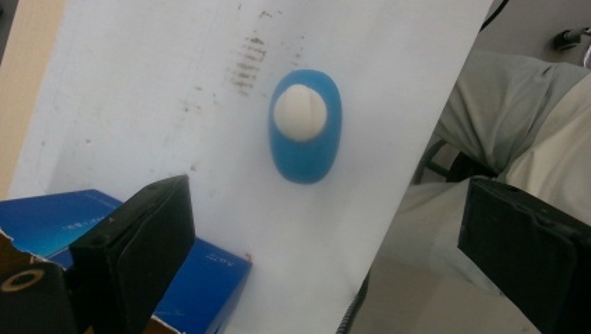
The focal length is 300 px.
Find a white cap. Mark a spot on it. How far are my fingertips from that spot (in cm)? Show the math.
Where the fingertips would meet: pixel (321, 187), depth ≈ 11.4 cm
White cap: pixel (304, 128), depth ≈ 18.7 cm
Ahead = object depth - fingertip depth = 18.7 - 11.4 = 7.3 cm
Right of the fingertips ≈ -0.4 cm
Down from the fingertips ≈ -3.1 cm
Total distance = sqrt(ahead^2 + right^2 + down^2) = sqrt(7.3^2 + (-0.4)^2 + (-3.1)^2) = 7.9 cm
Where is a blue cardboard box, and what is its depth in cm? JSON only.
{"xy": [202, 277], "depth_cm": 32.7}
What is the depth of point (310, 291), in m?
0.389
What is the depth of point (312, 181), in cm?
23.1
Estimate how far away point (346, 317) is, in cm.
38.8
